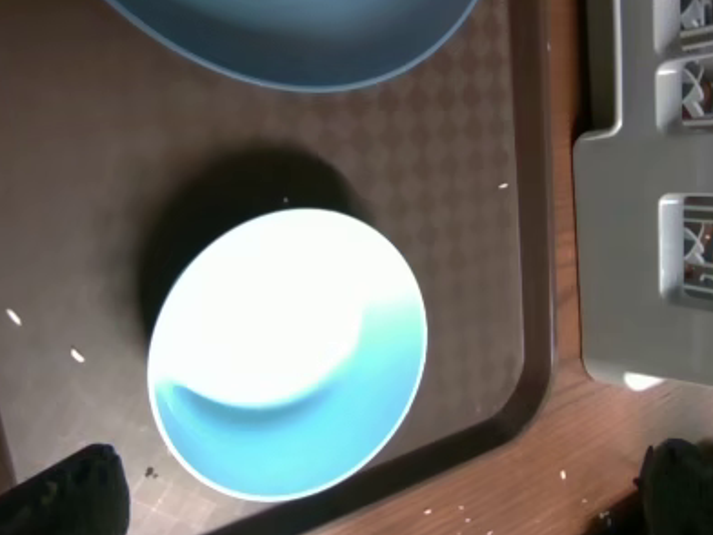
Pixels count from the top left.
Need depth of the spot at (482, 51) from the camera.
Options: 32 cm | 18 cm
32 cm
Please tell me the depth of the spot at (177, 361) as seen from the camera.
Options: 26 cm | 16 cm
26 cm
Note to self: check how much farther the spot at (528, 434) is from the camera than the spot at (117, 104).
Options: 119 cm | 59 cm | 14 cm | 29 cm
14 cm
How far off is the spot at (117, 104) from the spot at (555, 330)?
Options: 62 cm | 27 cm | 41 cm | 95 cm
27 cm
If I'm looking through this camera, how far away is the spot at (70, 530)?
Options: 4 cm | 6 cm | 8 cm
8 cm
What depth would a depth sensor at the camera report for the spot at (493, 104)?
Options: 7 cm | 33 cm | 68 cm | 16 cm
33 cm
Along the viewing direction, how far away is the spot at (555, 330)?
Options: 58 cm | 36 cm
36 cm
